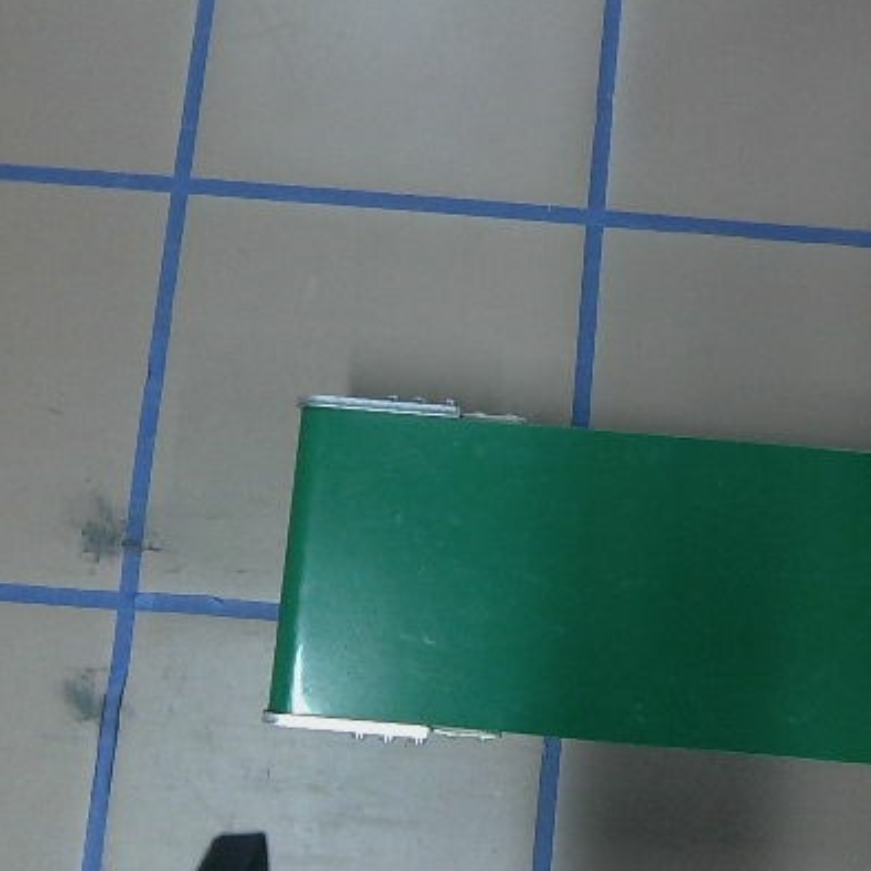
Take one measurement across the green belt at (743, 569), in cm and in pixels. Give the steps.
True span ~ 14.7 cm
Endpoints: (731, 750), (752, 446)
Apparent span = sqrt((752 - 731)**2 + (750 - 446)**2) = 305 px
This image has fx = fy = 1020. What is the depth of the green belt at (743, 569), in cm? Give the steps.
Distance from the camera = focal length * true span / apparent span = 1020 * 14.7 / 305 = 49.2 cm
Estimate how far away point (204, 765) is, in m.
0.56
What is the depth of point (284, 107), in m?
0.61
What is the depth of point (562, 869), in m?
0.55
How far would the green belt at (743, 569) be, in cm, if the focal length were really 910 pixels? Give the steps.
Distance from the camera = focal length * true span / apparent span = 910 * 14.7 / 305 = 43.9 cm
